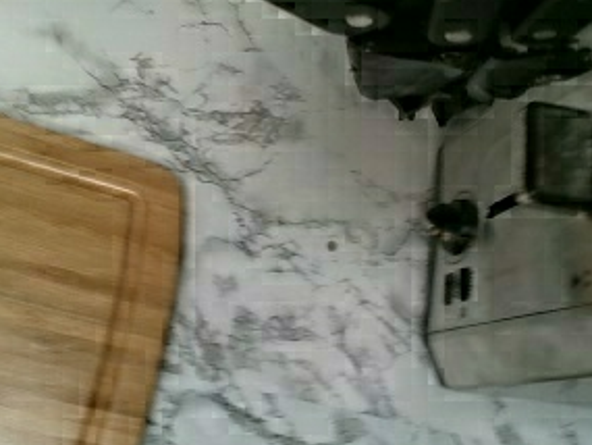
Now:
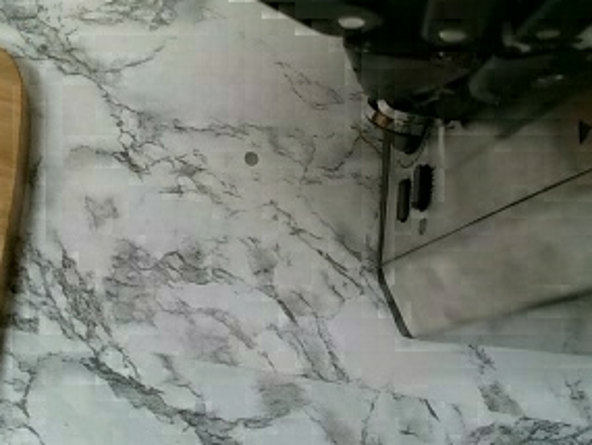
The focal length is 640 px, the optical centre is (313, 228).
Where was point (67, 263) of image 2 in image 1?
[202, 323]
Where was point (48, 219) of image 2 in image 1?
[189, 291]
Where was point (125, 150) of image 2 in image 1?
[243, 240]
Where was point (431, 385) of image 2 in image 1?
[458, 423]
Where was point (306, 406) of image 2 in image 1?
[366, 436]
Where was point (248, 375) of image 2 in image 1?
[325, 410]
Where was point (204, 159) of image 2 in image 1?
[298, 246]
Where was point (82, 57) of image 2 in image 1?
[213, 169]
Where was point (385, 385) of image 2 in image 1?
[424, 422]
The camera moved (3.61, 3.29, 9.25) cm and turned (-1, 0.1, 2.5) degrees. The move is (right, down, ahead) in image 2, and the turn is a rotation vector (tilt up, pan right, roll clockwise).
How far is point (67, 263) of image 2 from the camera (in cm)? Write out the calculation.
In image 1: (202, 323)
Lens distortion: small
With the camera's turn undone = (202, 323) rotated by (1, -0.1, -2.5) degrees = (205, 316)
Shift in x = 205 - 67 = 138 px
Pixels from centre = 205 - 313 = -108 px
Depth = (focal length * move right - pixels from centre * move ahead) / shift = (640 * 3.61 - (-108) * 9.25) / 138 = (2310.4 - (-999)) / 138 = 3309.4 / 138 = 24.0 cm
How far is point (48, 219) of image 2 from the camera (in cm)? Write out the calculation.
In image 1: (189, 291)
Lens distortion: small
With the camera's turn undone = (189, 291) rotated by (1, -0.1, -2.5) degrees = (191, 285)
Shift in x = 191 - 48 = 143 px
Pixels from centre = 191 - 313 = -122 px
Depth = (focal length * move right - pixels from centre * move ahead) / shift = (640 * 3.61 - (-122) * 9.25) / 143 = (2310.4 - (-1128.5)) / 143 = 3438.9 / 143 = 24.0 cm
